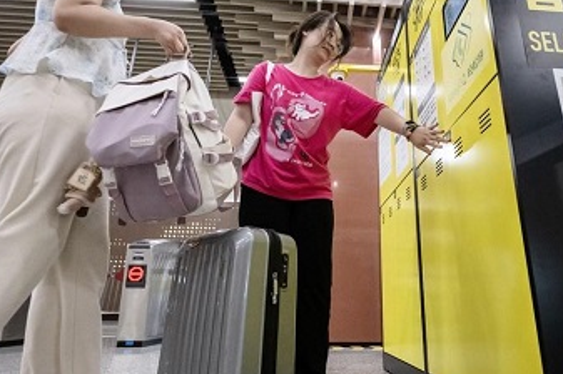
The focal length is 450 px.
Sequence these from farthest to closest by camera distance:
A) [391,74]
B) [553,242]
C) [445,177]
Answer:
[391,74]
[445,177]
[553,242]

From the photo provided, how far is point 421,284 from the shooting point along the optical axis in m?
1.97

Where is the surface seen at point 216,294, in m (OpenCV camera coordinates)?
(-0.17, 0.30, 1.31)

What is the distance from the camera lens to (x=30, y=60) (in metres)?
1.26

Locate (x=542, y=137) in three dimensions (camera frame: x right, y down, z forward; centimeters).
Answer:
(67, -13, 107)

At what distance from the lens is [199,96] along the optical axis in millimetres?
1259

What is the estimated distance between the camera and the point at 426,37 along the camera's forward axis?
1.99 metres

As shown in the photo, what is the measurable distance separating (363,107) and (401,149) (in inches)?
29.0

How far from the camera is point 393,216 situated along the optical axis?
257cm

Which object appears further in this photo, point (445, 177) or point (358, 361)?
point (358, 361)

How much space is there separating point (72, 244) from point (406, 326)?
157 cm

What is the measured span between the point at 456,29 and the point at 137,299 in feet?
13.6

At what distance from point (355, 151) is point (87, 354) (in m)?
3.00

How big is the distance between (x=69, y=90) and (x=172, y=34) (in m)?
0.31

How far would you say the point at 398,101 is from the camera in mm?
2562

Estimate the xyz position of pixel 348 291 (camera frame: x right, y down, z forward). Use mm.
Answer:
(567, 847, 3678)

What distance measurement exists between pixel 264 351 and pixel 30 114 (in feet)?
2.78

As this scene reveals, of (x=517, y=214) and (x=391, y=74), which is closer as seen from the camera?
(x=517, y=214)

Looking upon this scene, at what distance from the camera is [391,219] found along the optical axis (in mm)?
2609

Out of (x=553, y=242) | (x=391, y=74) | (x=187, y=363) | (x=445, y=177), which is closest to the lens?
(x=553, y=242)

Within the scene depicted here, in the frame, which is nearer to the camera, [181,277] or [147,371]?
[181,277]

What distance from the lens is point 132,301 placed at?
4.73 meters

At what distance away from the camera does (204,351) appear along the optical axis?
50.8 inches
